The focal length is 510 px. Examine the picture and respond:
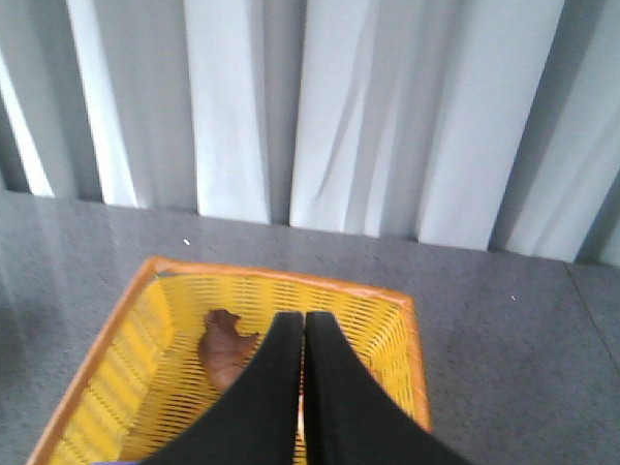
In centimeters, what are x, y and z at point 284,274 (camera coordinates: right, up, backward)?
(-2.7, -4.5, -54.2)

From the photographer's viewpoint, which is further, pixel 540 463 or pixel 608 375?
pixel 608 375

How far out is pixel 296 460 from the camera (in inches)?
3.13

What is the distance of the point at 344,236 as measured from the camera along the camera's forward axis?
2.350ft

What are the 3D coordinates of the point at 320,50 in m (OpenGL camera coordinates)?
(0.012, 0.201, -0.559)

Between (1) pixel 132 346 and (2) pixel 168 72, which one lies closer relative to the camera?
(1) pixel 132 346

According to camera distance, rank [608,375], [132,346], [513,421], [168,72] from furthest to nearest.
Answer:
[168,72] > [608,375] > [513,421] > [132,346]

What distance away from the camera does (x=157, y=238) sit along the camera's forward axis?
680 millimetres

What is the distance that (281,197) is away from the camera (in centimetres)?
71.6

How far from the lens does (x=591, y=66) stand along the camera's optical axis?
55.8 centimetres

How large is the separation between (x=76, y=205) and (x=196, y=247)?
194 mm

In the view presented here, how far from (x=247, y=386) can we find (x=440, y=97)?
1.903 ft

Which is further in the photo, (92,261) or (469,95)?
(92,261)

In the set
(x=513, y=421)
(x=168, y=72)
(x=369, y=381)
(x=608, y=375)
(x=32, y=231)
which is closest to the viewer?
(x=369, y=381)

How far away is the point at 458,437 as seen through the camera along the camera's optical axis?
49.2 centimetres

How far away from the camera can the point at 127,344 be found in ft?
1.54

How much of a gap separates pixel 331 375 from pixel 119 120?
62.8 cm

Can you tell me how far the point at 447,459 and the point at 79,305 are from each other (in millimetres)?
592

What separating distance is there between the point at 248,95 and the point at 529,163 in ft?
1.19

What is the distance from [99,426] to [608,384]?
510 millimetres

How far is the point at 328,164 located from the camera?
0.65m

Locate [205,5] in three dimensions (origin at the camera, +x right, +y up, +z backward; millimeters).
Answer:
(-113, 244, -546)

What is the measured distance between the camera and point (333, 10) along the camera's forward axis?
53.1cm
